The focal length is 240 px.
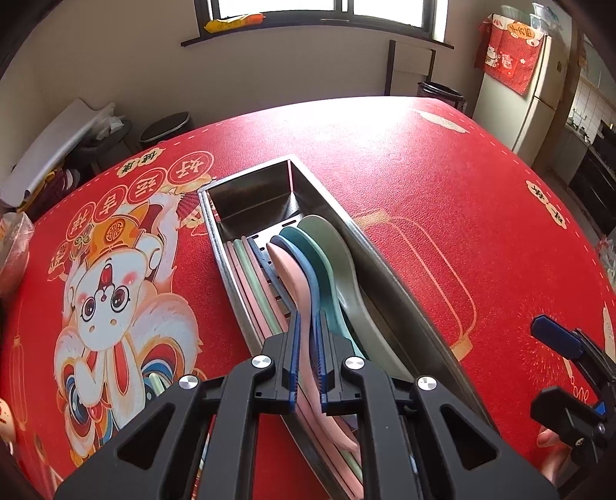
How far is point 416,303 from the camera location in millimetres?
126

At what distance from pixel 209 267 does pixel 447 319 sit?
0.661ft

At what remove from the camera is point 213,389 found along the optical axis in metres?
0.070

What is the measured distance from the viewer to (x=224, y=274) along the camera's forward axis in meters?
0.141

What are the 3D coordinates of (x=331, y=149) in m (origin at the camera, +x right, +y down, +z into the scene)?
(0.033, -0.140, 0.289)

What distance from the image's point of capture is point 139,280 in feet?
0.612

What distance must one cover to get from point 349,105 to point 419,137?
0.160 meters

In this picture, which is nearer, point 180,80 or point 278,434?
point 278,434

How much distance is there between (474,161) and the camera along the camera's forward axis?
0.286 meters

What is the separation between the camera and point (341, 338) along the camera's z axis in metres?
0.098

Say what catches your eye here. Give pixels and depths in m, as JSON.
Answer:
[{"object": "metal tray", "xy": [385, 269], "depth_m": 0.140}, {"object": "pink spoon", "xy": [293, 277], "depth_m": 0.144}]

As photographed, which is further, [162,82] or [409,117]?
[162,82]

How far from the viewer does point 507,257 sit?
0.186 meters

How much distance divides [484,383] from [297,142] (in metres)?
0.345

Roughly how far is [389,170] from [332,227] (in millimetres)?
146

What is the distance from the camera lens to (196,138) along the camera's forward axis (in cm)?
33.9

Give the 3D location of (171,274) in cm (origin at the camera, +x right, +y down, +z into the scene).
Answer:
(-12.2, 1.7, 19.0)

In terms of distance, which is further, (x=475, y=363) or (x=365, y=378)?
(x=475, y=363)
